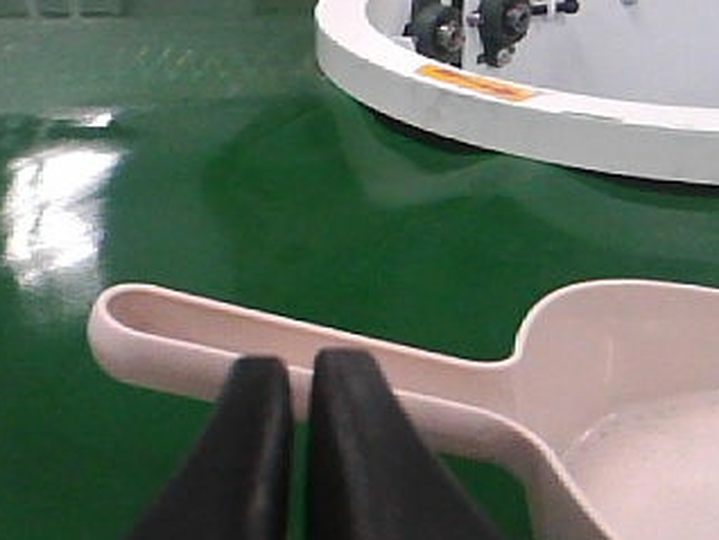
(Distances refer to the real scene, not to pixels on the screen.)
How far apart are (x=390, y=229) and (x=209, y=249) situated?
0.10 meters

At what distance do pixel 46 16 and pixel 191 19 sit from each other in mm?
136

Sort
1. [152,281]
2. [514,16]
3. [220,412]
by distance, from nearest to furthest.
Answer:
1. [220,412]
2. [152,281]
3. [514,16]

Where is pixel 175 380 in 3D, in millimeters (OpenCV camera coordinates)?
(-50, 30, 303)

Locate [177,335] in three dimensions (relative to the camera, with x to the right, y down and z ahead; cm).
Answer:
(-5.2, 1.8, 31.8)

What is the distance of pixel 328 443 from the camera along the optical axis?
0.13 meters

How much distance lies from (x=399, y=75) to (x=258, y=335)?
41.1 centimetres

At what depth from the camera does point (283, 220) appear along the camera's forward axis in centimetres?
59.6

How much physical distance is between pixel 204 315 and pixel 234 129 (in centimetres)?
41.1

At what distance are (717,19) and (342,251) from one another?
73.4cm

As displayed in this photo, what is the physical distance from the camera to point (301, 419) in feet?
1.09

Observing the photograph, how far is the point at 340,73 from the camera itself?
769 mm

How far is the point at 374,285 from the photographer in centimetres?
53.1

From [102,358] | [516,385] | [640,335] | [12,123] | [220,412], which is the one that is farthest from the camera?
[12,123]

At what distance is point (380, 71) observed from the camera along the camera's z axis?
718 millimetres

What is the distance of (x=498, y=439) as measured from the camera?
0.31m

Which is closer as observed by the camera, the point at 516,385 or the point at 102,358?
the point at 102,358

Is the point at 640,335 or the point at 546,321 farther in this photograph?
the point at 640,335

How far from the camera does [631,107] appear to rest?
64.8 centimetres

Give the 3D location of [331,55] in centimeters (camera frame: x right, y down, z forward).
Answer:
(-2.0, -15.2, 78.3)

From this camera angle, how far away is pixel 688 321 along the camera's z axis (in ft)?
1.39

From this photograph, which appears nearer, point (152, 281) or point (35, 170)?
point (152, 281)

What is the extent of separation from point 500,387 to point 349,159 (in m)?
0.36
